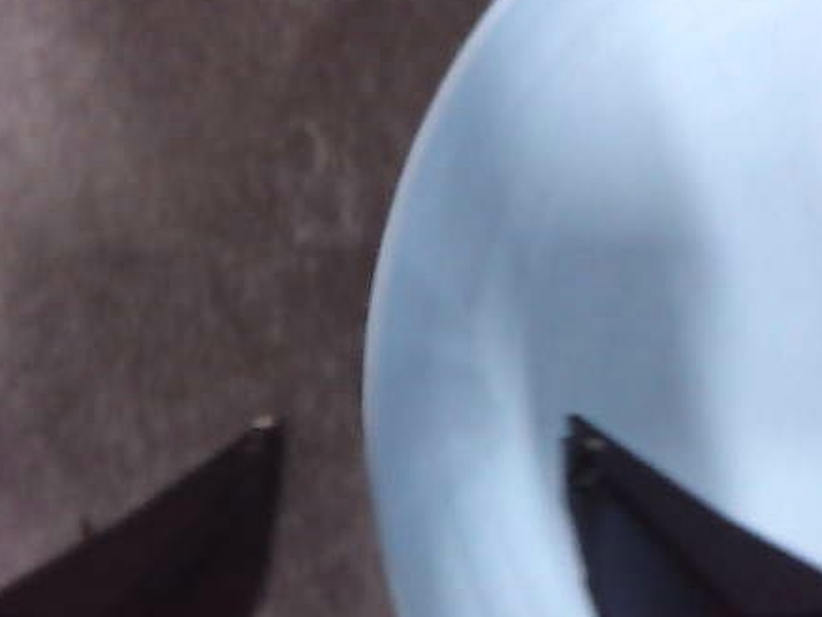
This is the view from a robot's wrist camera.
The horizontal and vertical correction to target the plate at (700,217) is 48 mm right and 29 mm up.
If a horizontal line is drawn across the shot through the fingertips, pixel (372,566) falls below it.
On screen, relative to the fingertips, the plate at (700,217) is higher.
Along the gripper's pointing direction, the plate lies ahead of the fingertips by 28 mm.
